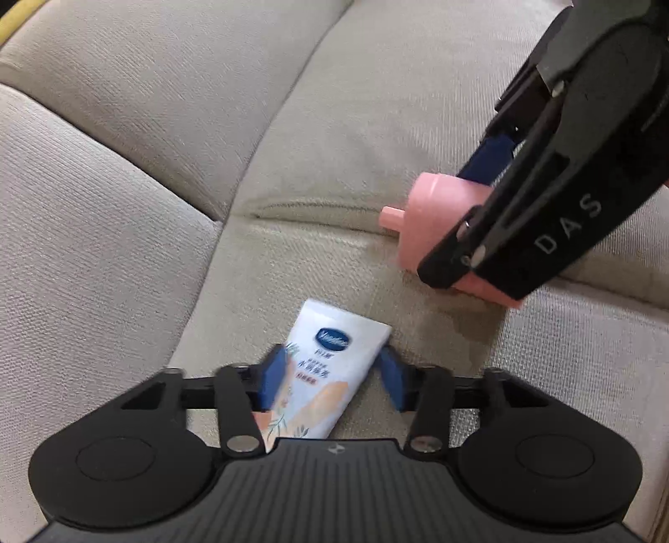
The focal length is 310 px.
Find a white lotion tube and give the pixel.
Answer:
(330,371)

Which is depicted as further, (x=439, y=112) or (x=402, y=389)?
(x=439, y=112)

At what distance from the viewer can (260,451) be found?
60 mm

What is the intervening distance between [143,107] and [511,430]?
1.066ft

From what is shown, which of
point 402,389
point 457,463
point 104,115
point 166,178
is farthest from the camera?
point 166,178

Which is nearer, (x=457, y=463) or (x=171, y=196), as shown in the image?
(x=457, y=463)

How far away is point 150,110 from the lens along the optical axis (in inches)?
8.15

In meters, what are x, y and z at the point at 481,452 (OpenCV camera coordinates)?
(0.032, 0.036, 0.055)

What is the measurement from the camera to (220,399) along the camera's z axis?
8.0 centimetres

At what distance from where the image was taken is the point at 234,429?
0.220 feet

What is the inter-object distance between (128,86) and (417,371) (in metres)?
0.31

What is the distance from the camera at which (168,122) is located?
0.23m

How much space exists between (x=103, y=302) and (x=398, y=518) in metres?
0.26

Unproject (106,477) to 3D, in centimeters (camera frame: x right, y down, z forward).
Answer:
(-4.7, 3.8, 4.1)

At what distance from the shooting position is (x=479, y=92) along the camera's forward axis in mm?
184

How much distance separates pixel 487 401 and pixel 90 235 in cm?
27.4

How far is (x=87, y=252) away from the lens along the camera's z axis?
0.608 feet

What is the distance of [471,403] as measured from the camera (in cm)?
9.0
